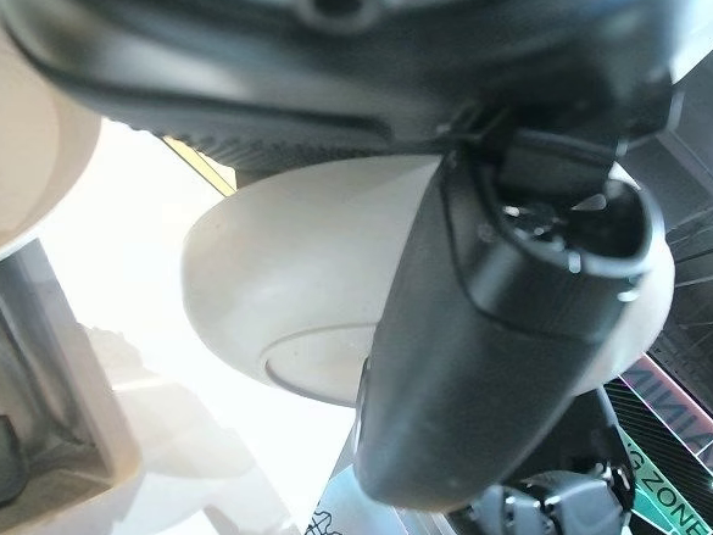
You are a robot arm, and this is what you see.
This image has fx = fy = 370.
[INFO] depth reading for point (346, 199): 7.0 cm
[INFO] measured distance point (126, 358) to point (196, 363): 7.4 cm
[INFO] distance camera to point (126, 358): 24.9 cm
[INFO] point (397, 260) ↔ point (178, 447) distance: 23.8 cm
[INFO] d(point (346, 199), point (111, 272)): 28.7 cm
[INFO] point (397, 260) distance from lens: 7.3 cm
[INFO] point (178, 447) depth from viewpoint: 24.1 cm
